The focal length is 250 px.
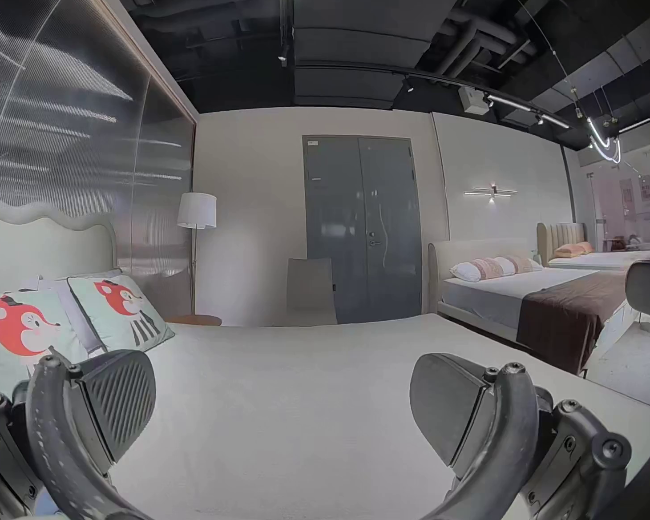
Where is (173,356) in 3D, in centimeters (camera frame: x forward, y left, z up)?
(83.7, 58.4, -40.0)

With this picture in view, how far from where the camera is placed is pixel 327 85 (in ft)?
8.033

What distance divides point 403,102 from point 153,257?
3643 mm

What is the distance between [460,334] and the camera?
3.465 ft

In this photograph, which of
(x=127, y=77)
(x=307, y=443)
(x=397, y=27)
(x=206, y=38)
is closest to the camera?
(x=307, y=443)

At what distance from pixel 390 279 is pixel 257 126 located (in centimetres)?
250.6

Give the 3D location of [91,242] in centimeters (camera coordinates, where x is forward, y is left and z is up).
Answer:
(98.3, 127.4, 6.5)

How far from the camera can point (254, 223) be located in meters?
2.780

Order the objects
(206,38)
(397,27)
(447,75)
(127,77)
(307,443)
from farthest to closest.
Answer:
(447,75), (206,38), (397,27), (127,77), (307,443)

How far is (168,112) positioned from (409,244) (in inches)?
124.78

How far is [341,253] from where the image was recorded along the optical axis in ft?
9.712

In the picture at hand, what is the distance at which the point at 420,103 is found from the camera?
306.8 cm

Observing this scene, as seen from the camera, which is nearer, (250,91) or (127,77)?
(127,77)

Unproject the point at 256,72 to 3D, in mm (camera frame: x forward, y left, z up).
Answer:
(2731, 869, 2580)

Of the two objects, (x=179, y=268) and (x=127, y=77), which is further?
(x=179, y=268)

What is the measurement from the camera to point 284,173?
9.279 ft

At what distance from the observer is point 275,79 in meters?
2.771

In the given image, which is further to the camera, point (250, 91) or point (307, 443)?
point (250, 91)

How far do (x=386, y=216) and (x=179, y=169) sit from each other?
8.153ft

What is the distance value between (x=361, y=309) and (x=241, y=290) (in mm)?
1434

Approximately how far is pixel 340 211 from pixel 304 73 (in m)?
1.631

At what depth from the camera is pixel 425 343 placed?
1.014 meters

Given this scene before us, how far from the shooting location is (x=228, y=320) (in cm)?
272.6
